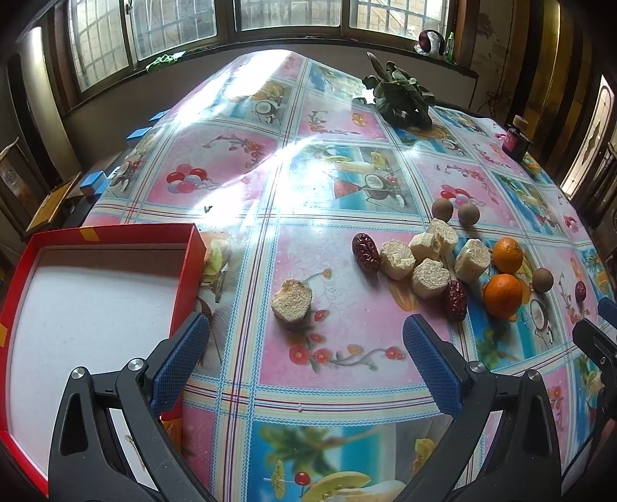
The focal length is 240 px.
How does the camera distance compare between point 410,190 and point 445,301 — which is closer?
point 445,301

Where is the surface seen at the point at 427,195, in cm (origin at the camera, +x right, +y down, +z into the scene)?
(12.8, -5.9, 22.1)

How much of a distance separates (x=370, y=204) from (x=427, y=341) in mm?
150

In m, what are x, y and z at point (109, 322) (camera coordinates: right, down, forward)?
(-0.149, 0.053, 0.128)

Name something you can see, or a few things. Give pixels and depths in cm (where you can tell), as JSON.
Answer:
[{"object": "pale cut chunks", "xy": [424, 254], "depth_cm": 15.8}, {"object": "red box", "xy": [96, 309]}]

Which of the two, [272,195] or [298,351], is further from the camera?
[272,195]

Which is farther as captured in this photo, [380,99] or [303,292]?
[380,99]

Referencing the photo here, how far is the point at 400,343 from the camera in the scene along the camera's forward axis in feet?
0.445

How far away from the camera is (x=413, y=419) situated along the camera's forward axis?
10.5 centimetres

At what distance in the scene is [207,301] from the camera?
0.154 metres

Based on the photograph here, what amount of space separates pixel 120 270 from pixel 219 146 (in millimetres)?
176

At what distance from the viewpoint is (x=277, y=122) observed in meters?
0.289

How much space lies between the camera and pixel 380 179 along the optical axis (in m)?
0.234

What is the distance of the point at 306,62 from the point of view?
1.252 ft

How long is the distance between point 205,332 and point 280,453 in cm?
8.0

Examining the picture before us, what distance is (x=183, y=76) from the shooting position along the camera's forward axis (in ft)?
2.872

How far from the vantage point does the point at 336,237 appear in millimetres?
188

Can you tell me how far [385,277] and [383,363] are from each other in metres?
0.062
